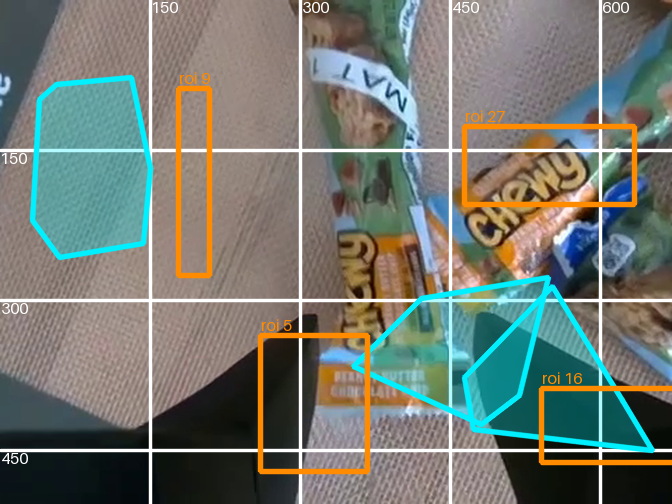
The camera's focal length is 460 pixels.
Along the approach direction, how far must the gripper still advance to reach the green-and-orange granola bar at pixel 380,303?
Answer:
0.4 in
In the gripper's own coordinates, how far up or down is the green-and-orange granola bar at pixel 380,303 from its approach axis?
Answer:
up 0.1 in
